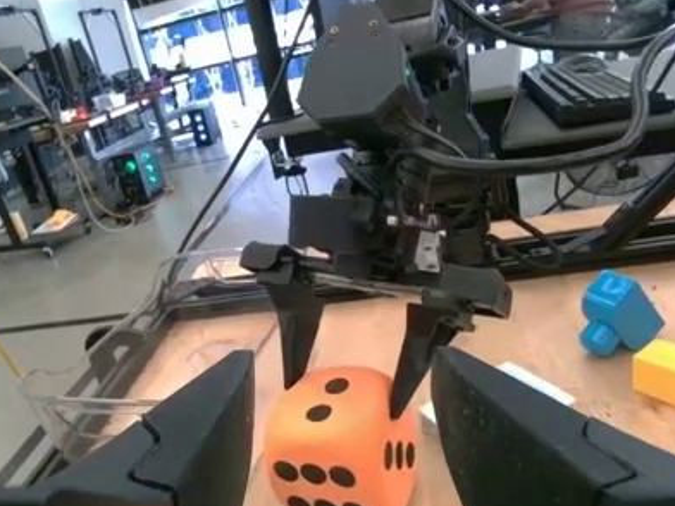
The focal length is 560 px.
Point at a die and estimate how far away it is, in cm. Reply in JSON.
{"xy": [340, 458], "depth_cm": 33.0}
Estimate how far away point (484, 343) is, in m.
0.512
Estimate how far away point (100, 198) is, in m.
4.699
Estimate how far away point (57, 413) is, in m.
0.393
